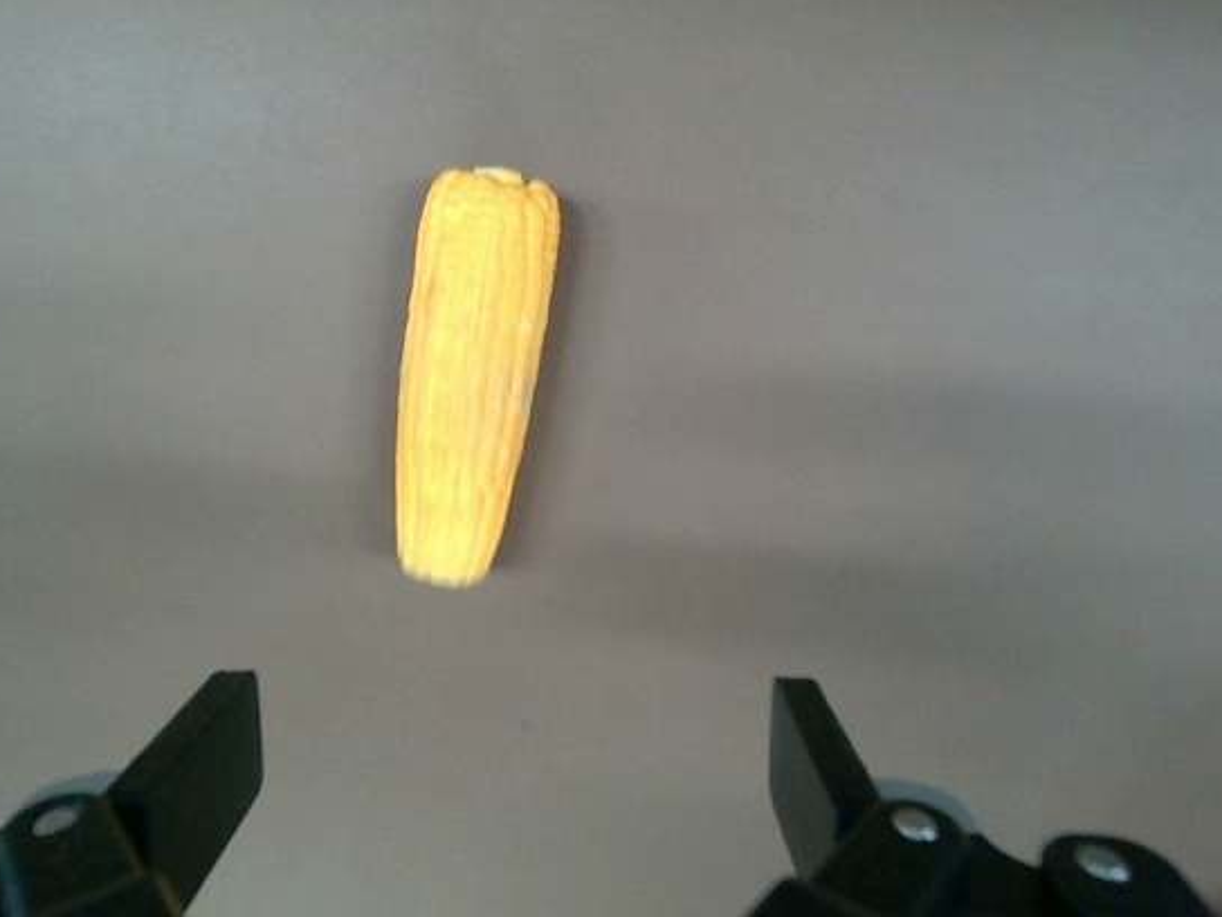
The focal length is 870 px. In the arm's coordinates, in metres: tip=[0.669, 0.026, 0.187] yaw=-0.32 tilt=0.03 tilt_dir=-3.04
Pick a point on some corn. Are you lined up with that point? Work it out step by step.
Corn: at (488, 241)
Spot straight below the gripper: (561, 467)
Offset right in the image: about -0.022 m
Offset up in the image: about 0.091 m
Image right, in the arm's axes = (cos(yaw), sin(yaw)) = (cos(-0.32), sin(-0.32)) = (0.949, -0.315)
Image up, in the arm's axes = (-sin(yaw), cos(yaw)) = (0.315, 0.949)
Move = offset right * image right + offset up * image up = -0.022 * (0.949, -0.315) + 0.091 * (0.315, 0.949) = (0.008, 0.093) m
New position = tip + move = (0.669, 0.026) + (0.008, 0.093) = (0.677, 0.119) m
Length of the move = sqrt(0.008^2 + 0.093^2) = 0.093 m
Lined up (within 0.02 m)? 0.093 >= 0.02, so no
